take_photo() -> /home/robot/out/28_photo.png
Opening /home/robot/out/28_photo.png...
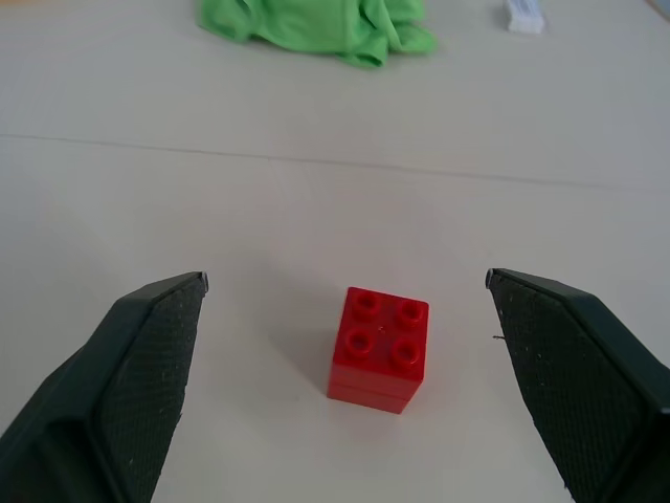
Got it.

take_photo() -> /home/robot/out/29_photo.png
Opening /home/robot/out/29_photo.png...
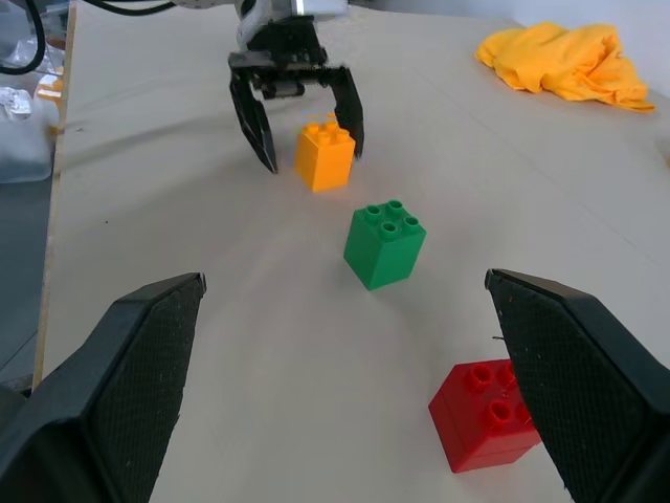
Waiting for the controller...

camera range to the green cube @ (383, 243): 22.8 centimeters
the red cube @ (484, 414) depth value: 15.8 centimeters
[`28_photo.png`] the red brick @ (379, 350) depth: 15.3 centimeters
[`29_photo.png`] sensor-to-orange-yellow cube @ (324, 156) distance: 30.0 centimeters
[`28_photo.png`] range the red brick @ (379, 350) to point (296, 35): 30.9 centimeters
